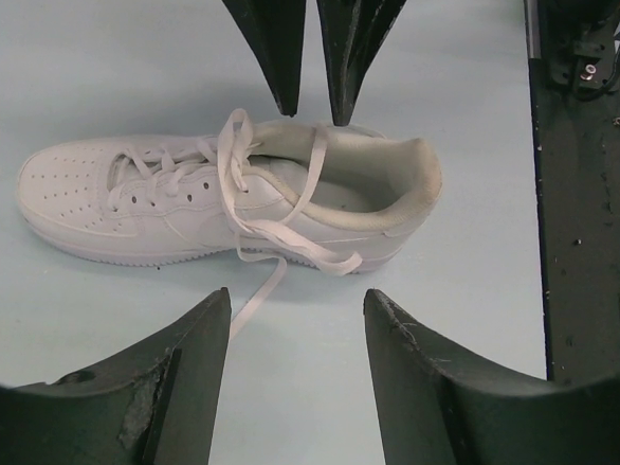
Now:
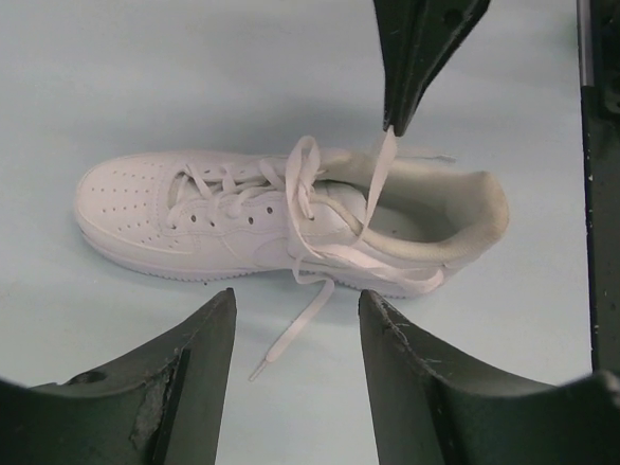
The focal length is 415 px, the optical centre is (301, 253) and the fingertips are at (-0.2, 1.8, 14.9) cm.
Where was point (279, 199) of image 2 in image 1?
[214, 173]
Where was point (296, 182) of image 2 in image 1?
[229, 156]
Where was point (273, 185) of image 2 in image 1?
[210, 162]
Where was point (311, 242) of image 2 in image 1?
[247, 215]
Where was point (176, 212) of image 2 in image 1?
[116, 194]
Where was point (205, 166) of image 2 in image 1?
[145, 148]
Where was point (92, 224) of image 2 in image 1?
[35, 211]
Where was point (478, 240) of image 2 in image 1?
[414, 206]
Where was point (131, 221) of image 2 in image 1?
[73, 206]
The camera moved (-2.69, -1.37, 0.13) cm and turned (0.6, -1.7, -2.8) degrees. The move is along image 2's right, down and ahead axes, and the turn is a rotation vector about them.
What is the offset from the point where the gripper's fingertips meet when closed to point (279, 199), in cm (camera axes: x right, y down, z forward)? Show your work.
Match in image 1: (214, 173)
Lens distortion: small
Without the rotation = (214, 173) rotated by (-0.6, 1.7, 2.8) degrees = (231, 174)
Disparity in x = 231 − 279 = -48 px
Pixels from centre = 231 − 301 = -70 px
Depth = (focal length × move right − pixels from centre × move ahead) ÷ disparity = (415 × (-2.69) − (-70) × 0.13) ÷ (-48) = (-1116.35 − (-9.1)) ÷ (-48) = -1107.25 ÷ (-48) = 23.1 cm
Right of the camera = (x − centre x) × depth ÷ focal length = (279 − 301) × 23.1 ÷ 415 = -1.2 cm
Down from the camera = (y − centre y) × depth ÷ focal length = (199 − 253) × 23.1 ÷ 415 = -3.0 cm
From the fingertips = (right, down, depth) − fingertips = (-1.2, -3.0, 23.1) − (-0.2, 1.8, 14.9) = (-1.0, -4.8, 8.2) cm
Between the fingers? no
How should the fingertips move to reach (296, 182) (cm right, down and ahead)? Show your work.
Match in image 1: (229, 156)
Lens distortion: small
Without the rotation = (229, 156) rotated by (-0.6, 1.7, 2.8) degrees = (246, 158)
Disparity in x = 246 − 296 = -50 px
Pixels from centre = 246 − 301 = -55 px
Depth = (focal length × move right − pixels from centre × move ahead) ÷ disparity = (415 × (-2.69) − (-55) × 0.13) ÷ (-50) = (-1116.35 − (-7.15)) ÷ (-50) = -1109.2 ÷ (-50) = 22.2 cm
Right of the camera = (x − centre x) × depth ÷ focal length = (296 − 301) × 22.2 ÷ 415 = -0.3 cm
Down from the camera = (y − centre y) × depth ÷ focal length = (182 − 253) × 22.2 ÷ 415 = -3.8 cm
From the fingertips = (right, down, depth) − fingertips = (-0.3, -3.8, 22.2) − (-0.2, 1.8, 14.9) = (-0.1, -5.6, 7.3) cm
Between the fingers? no
